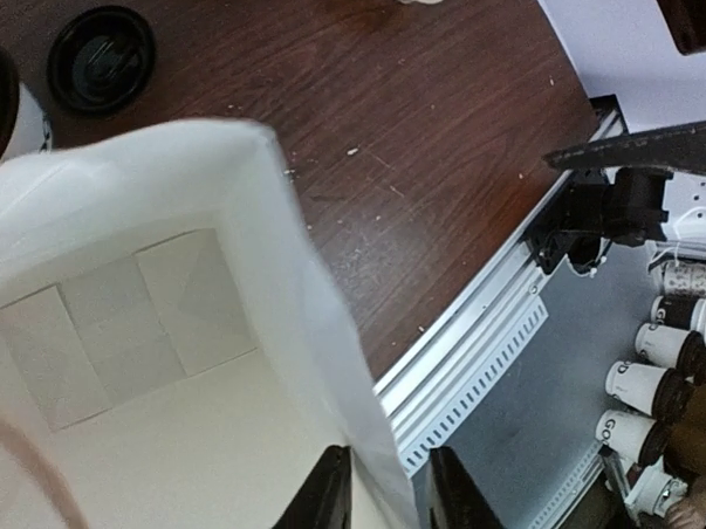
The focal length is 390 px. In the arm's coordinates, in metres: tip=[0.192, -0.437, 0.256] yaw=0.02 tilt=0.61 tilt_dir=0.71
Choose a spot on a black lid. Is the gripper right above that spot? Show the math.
Black lid: at (102, 55)
Going straight down, the gripper lands at: (248, 310)
Error right in the picture ≈ -0.130 m
Error up in the picture ≈ 0.203 m
Picture right, in the arm's axes = (cos(yaw), sin(yaw)) = (cos(0.02), sin(0.02)) = (1.000, 0.020)
Picture up, in the arm's axes = (-sin(yaw), cos(yaw)) = (-0.020, 1.000)
Move = error right · picture right + error up · picture up = -0.130 · (1.000, 0.020) + 0.203 · (-0.020, 1.000) = (-0.134, 0.200) m
Goal = tip + move = (0.192, -0.437) + (-0.134, 0.200) = (0.058, -0.237) m
Length of the move = √((-0.134)² + 0.200²) = 0.241 m
Lined up (within 0.02 m)? 0.241 ≥ 0.02, so no
